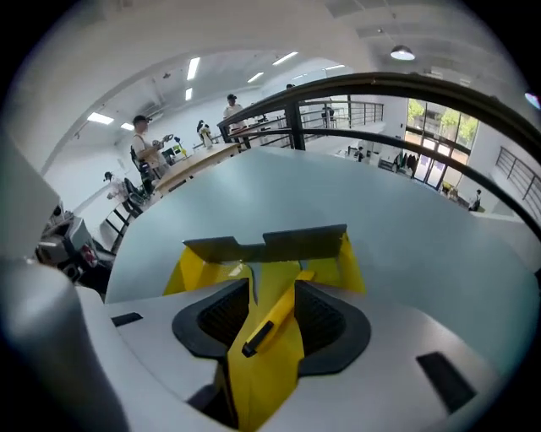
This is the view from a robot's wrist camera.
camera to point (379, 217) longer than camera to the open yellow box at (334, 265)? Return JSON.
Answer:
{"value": true}
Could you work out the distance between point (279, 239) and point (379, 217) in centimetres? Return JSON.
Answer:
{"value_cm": 17.7}
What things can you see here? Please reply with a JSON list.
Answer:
["gripper with black fingers", "yellow container", "yellow stick-like object with a dark tip", "pale table", "black railing", "people", "wooden-topped table", "ceiling lights", "windows"]
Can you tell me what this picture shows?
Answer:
A wide-angle view from a gripper with black fingers reaching toward a yellow container on a pale table, with a black railing and people in a bright, white-walled room behind it.
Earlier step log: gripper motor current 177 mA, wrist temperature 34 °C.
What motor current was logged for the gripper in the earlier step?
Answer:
The logged gripper motor current was 177 mA.
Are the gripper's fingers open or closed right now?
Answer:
The gripper's two black fingers look partly open, with a gap between them.
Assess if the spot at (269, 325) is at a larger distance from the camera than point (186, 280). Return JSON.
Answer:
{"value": false}
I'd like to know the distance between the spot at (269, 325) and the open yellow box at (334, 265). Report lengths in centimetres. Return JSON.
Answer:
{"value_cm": 9.7}
